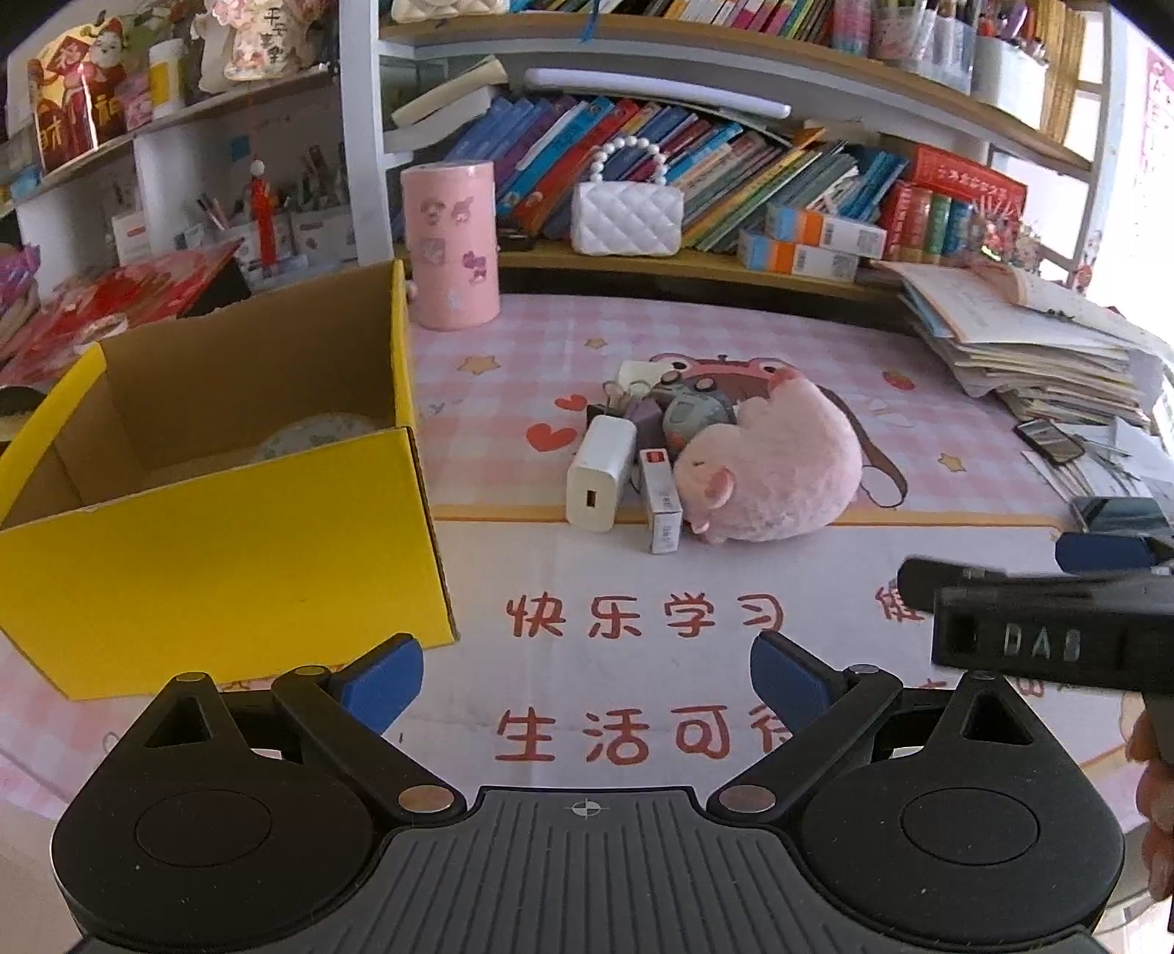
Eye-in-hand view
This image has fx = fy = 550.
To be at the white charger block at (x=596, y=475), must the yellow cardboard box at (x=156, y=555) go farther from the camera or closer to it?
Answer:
farther
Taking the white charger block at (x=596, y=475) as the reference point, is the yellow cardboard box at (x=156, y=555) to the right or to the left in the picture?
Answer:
left
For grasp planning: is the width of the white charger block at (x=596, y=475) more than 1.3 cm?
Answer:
yes
